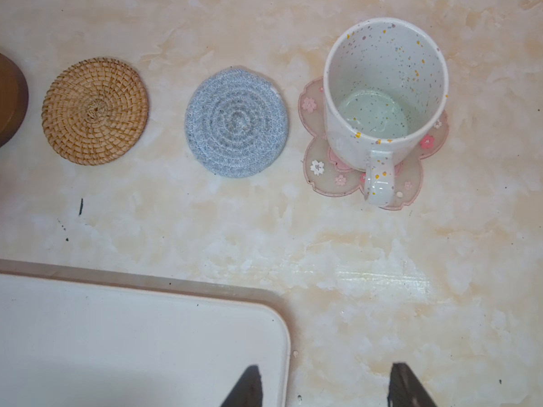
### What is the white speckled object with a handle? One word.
Mug

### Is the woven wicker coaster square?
No, the woven wicker coaster is round.

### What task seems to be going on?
Placing a mug on a coaster

### Give me the range from the camera to the spot at pixel <92, 375>. Give it in centimeters. Round it. Tell me briefly.
About 31cm from the camera.

